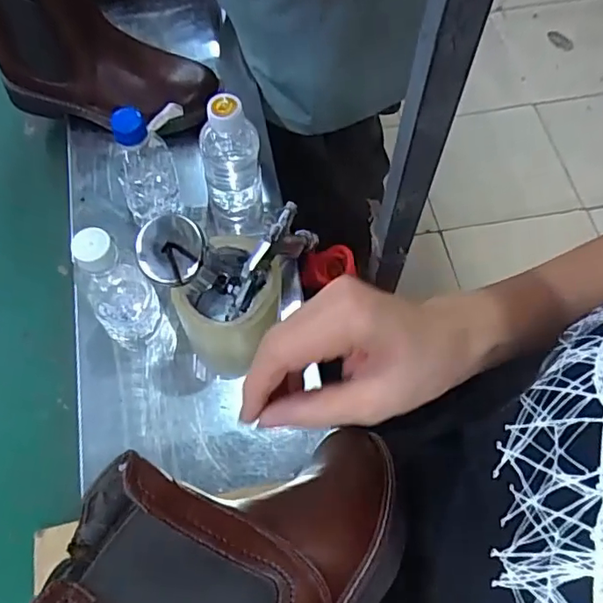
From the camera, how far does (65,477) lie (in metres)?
0.51

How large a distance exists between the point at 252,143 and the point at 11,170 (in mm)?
380

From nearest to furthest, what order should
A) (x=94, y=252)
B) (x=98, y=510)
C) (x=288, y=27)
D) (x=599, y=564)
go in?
(x=599, y=564)
(x=98, y=510)
(x=94, y=252)
(x=288, y=27)

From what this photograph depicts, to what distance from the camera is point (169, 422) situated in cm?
52.1

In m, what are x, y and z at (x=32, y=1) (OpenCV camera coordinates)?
(-0.262, -0.292, 0.547)

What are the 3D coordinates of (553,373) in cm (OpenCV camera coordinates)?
(11.3, 3.3, 25.7)

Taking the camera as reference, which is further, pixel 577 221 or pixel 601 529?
pixel 577 221

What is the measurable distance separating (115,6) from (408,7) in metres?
0.45

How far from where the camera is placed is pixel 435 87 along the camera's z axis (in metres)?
0.40

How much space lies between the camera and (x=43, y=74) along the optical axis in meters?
0.62

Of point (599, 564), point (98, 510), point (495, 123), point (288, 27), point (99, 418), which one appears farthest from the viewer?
point (495, 123)

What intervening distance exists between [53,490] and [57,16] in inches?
18.26

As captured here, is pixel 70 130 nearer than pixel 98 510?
No

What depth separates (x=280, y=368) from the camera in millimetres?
288

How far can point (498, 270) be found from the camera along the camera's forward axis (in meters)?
1.54

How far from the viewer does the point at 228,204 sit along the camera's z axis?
615 millimetres

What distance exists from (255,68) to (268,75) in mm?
21

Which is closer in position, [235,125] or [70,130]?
[235,125]

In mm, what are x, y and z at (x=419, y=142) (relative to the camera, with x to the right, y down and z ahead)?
(91, -124, 446)

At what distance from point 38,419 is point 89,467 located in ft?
0.31

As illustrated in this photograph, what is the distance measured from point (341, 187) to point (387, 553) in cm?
54.1

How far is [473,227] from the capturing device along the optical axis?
1507mm

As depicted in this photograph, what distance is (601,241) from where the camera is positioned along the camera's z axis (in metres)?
0.38
